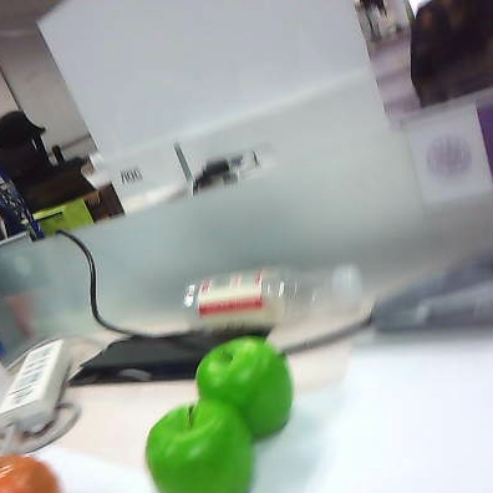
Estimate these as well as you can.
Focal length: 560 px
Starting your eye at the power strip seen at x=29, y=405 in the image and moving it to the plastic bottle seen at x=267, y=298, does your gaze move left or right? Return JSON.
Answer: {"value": "right"}
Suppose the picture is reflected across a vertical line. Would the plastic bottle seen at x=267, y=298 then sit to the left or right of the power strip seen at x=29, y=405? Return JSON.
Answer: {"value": "left"}
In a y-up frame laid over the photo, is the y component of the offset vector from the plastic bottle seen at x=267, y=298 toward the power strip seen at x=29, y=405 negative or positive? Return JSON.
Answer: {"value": "negative"}
